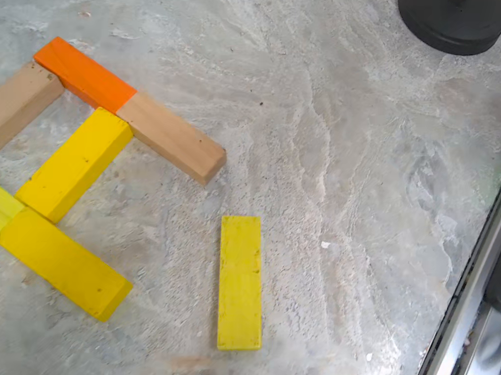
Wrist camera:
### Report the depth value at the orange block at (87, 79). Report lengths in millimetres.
Around 271 mm.

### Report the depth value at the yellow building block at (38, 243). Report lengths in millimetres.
Around 222 mm.

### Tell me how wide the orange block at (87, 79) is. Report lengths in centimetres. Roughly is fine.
The orange block at (87, 79): about 3 cm.

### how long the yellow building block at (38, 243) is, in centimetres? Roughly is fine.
Roughly 9 cm at its longest.

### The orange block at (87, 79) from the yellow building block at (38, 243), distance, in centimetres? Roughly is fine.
Looks like 13 cm.

